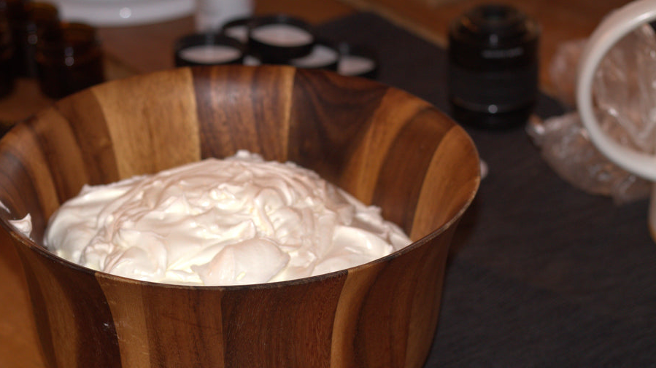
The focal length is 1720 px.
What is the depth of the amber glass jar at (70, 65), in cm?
132.2
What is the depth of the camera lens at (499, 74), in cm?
126.1
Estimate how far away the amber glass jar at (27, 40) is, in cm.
136.6
